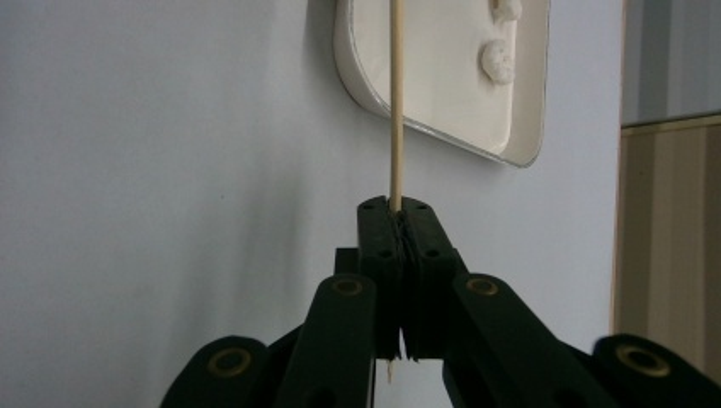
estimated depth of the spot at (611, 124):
0.363 metres
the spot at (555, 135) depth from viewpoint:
0.273 metres
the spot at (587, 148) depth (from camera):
0.318 metres
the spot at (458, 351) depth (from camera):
0.068 metres
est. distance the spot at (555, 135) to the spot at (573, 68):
0.070 metres
